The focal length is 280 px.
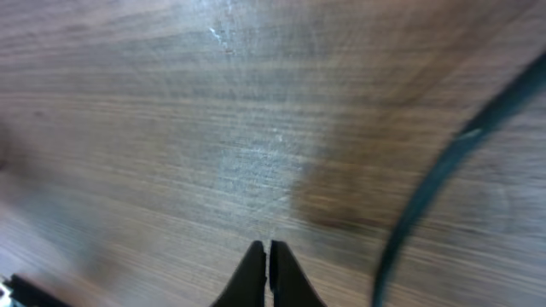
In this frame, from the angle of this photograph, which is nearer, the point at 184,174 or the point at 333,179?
the point at 333,179

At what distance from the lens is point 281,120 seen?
83 mm

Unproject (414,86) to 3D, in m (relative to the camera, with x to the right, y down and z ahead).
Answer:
(0.033, -0.015, 0.063)

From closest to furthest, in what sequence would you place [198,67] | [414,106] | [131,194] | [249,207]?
1. [414,106]
2. [198,67]
3. [249,207]
4. [131,194]

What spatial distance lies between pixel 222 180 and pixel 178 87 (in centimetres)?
3.8

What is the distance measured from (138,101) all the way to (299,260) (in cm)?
9.0

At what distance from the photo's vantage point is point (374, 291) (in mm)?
104

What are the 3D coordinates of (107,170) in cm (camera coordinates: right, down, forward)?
(-8.5, 1.0, 14.4)

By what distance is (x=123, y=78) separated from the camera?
0.10 m

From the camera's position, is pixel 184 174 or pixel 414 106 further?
pixel 184 174

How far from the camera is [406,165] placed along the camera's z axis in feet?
0.24

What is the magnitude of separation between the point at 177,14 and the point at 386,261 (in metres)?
0.10

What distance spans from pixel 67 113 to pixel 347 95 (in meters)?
0.13

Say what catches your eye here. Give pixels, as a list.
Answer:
- loose cable (426,181)

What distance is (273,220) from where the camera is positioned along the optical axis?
10.8cm

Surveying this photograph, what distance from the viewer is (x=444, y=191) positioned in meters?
0.07

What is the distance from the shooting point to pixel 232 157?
0.326ft

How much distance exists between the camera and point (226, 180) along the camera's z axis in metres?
0.11
